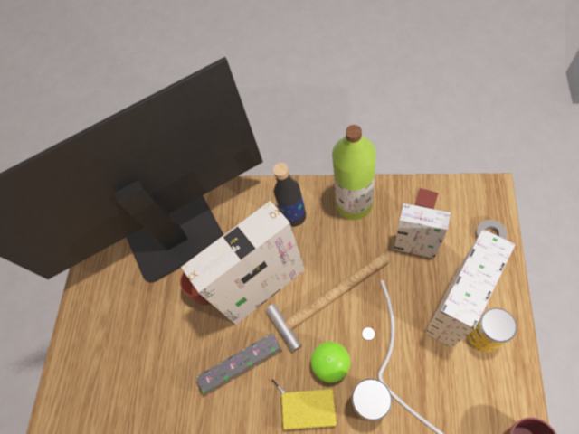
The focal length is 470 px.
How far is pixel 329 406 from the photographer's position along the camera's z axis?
944 mm

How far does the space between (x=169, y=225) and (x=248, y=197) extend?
22.3cm

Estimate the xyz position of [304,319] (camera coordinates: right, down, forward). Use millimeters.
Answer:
(33, 227, 1039)

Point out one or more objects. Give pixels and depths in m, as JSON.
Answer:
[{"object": "box", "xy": [470, 289], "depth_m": 0.823}, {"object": "bottle", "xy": [354, 174], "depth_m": 0.931}]

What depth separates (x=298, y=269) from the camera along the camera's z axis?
3.509 feet

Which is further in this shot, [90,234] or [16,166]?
[90,234]

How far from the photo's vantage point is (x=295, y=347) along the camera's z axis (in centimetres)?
100.5

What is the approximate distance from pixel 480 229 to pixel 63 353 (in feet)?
3.291

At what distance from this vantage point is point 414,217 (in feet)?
3.068

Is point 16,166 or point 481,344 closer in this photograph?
point 16,166

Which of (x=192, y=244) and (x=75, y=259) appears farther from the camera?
(x=192, y=244)

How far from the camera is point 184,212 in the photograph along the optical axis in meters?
1.195

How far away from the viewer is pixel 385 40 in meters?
2.372

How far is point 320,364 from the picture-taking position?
0.942m

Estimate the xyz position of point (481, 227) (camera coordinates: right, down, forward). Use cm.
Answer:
(43.7, 2.4, 106.7)

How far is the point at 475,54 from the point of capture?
7.424 ft

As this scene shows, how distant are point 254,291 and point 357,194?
0.302 m

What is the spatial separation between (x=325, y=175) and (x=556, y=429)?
3.997 feet
